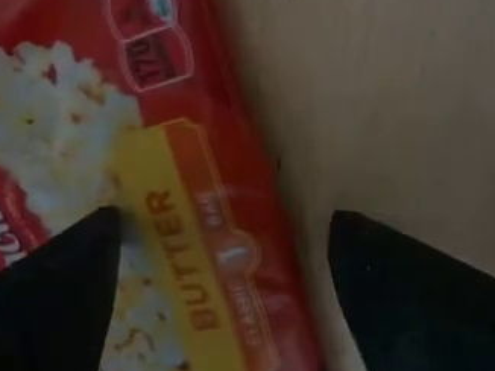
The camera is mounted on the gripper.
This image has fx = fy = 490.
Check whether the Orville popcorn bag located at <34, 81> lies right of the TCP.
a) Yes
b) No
b
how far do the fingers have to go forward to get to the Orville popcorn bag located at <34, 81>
1.1 cm
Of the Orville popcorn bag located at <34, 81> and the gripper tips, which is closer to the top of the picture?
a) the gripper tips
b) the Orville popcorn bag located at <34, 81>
b
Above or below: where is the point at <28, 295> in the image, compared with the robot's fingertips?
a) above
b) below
b
